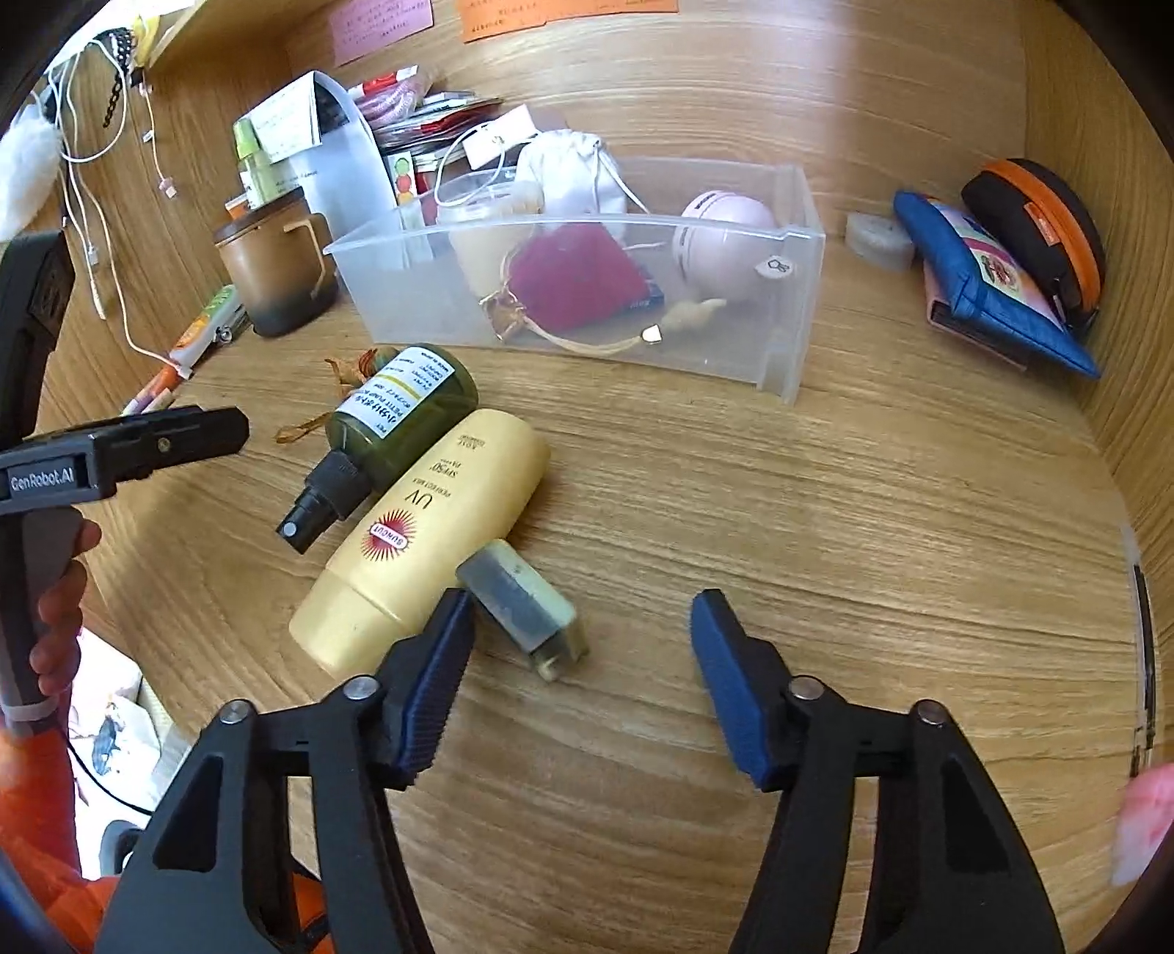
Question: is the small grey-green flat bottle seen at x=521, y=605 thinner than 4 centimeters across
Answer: yes

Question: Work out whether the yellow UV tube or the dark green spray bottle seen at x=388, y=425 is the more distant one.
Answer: dark green spray bottle

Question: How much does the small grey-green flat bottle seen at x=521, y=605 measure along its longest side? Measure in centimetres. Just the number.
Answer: 4.0

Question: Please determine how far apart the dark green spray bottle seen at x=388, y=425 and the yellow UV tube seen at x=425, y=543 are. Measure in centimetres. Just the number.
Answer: 5.0

